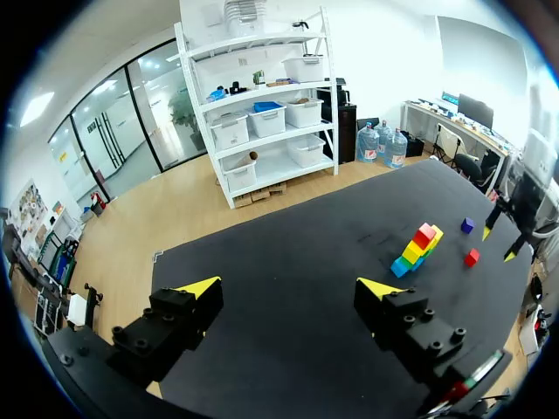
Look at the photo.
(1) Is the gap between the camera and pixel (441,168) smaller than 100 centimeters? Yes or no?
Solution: Yes
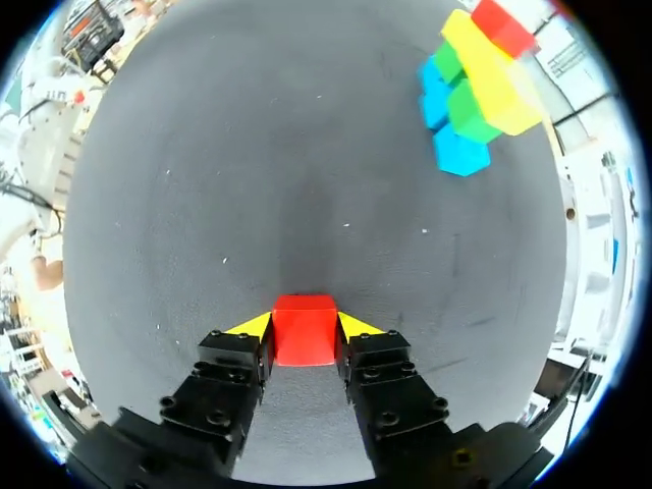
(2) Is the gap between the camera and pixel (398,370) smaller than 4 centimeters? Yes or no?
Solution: No
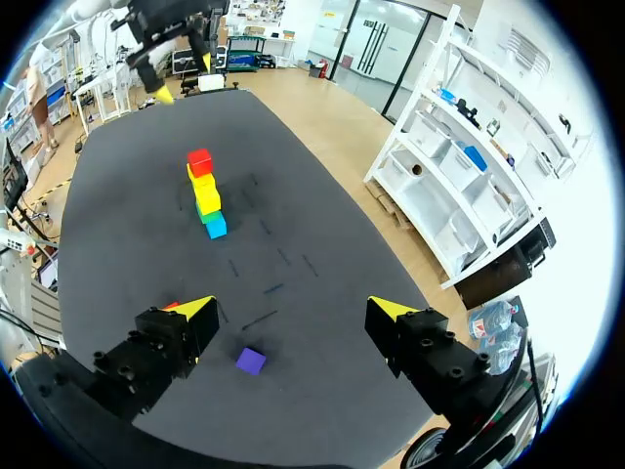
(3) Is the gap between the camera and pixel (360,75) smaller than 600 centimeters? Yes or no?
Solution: Yes
